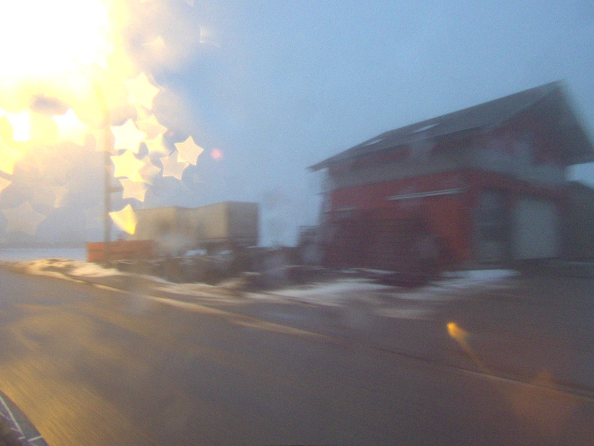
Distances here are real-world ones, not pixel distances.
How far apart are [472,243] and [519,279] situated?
10.7 ft

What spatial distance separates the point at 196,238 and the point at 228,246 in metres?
2.16

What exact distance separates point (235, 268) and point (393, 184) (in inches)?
310

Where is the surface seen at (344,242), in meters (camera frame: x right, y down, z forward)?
(1.57, 0.63, 12.35)

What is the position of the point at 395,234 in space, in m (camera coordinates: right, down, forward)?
(2.92, 0.33, 11.03)

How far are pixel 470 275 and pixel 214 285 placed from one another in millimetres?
9698

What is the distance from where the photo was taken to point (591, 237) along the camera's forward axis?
1973 cm

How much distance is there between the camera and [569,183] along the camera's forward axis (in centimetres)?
1859

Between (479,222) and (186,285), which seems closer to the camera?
(479,222)

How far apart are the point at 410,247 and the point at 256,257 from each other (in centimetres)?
837

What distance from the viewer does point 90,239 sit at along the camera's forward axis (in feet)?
49.6

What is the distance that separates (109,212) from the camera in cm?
1329

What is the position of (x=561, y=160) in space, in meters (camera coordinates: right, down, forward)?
(12.99, -2.98, 18.14)

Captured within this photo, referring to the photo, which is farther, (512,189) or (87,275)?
(512,189)

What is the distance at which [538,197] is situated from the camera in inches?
674

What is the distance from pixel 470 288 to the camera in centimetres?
850

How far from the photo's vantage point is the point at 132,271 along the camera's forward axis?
1349 centimetres

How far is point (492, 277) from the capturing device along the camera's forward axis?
10568mm

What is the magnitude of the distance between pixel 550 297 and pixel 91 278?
461 inches

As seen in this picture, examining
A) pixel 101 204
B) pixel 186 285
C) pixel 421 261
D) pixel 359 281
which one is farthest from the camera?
pixel 186 285

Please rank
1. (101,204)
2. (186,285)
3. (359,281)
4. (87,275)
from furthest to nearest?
(186,285), (101,204), (87,275), (359,281)

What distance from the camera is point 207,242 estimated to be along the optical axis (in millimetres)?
18518

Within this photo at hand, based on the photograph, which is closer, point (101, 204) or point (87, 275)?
point (87, 275)
